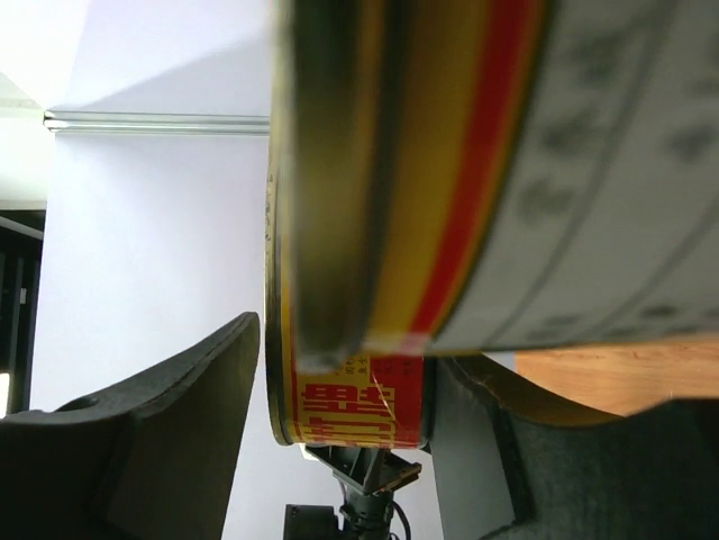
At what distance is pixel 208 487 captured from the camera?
0.101 metres

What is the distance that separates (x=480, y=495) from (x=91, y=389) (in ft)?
3.008

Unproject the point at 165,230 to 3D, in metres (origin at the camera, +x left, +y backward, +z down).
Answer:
(0.383, -0.875, -0.074)

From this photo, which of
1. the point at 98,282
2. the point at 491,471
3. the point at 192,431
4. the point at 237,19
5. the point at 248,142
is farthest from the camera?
the point at 248,142

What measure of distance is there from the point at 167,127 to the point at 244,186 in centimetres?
19.0

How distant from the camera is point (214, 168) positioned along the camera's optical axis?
0.908 m

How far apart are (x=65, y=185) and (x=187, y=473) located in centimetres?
95.4

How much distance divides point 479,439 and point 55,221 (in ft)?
3.214

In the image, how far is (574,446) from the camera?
1.78 inches

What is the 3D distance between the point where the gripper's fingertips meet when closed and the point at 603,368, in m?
0.574

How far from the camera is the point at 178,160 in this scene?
0.898 meters

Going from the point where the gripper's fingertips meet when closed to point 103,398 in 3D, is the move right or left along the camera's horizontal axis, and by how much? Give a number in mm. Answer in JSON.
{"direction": "left", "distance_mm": 40}

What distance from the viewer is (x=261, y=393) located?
854 millimetres

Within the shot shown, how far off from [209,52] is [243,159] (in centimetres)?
23.3

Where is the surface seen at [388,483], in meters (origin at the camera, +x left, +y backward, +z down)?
(-0.034, -0.468, 0.232)

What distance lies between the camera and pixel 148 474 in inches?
2.86

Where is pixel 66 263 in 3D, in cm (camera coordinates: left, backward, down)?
(55.7, -83.2, -0.6)

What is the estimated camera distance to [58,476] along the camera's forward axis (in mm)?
53

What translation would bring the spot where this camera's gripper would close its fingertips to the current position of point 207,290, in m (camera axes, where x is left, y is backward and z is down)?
(0.291, -0.722, 0.028)

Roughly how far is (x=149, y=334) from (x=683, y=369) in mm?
841

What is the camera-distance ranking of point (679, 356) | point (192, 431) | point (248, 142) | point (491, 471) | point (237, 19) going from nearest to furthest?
point (491, 471)
point (192, 431)
point (679, 356)
point (237, 19)
point (248, 142)

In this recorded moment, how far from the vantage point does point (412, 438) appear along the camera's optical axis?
12.5 cm

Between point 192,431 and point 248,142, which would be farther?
point 248,142

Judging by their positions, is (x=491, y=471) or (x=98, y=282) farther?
(x=98, y=282)

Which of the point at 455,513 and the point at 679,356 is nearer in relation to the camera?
the point at 455,513

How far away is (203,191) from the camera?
2.947 ft

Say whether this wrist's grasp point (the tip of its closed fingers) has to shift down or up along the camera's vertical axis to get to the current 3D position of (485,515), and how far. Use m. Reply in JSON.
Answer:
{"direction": "down", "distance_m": 0.023}
